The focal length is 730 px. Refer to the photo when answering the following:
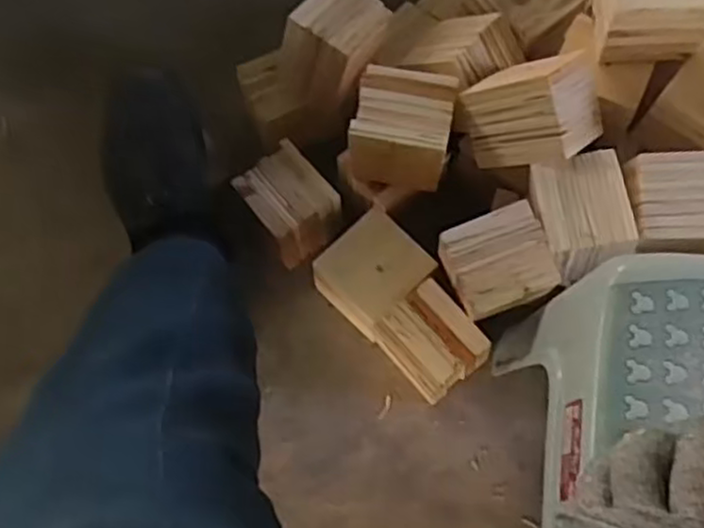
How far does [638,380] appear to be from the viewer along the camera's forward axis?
1.565 ft

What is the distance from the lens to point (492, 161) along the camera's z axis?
2.375ft

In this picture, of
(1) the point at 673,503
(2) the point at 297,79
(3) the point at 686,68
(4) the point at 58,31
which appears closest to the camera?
(1) the point at 673,503

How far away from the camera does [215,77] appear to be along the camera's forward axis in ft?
4.088

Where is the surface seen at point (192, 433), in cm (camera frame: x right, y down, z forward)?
(-9.0, 9.5, 40.9)

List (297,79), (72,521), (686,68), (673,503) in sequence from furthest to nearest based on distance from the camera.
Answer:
1. (297,79)
2. (686,68)
3. (673,503)
4. (72,521)

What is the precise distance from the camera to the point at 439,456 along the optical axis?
77.3cm

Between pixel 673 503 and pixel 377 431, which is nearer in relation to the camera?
pixel 673 503

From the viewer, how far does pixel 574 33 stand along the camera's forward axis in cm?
77.5

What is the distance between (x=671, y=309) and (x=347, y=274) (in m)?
0.359

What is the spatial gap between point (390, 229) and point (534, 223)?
0.168m

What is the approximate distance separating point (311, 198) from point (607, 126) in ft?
1.038

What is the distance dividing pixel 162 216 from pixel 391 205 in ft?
0.793

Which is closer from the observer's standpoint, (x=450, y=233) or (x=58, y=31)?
(x=450, y=233)

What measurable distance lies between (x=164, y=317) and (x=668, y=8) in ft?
1.724

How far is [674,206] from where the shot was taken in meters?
0.672

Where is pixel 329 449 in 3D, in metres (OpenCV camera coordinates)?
(-0.024, 0.199, 0.782)

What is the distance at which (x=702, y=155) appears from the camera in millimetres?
672

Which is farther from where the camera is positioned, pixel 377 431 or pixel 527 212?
pixel 377 431

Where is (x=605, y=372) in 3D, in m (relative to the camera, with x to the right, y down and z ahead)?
(0.169, 0.073, 0.487)

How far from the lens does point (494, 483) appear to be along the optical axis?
0.756 metres

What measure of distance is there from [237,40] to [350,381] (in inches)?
27.40

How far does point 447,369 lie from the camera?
0.707 metres
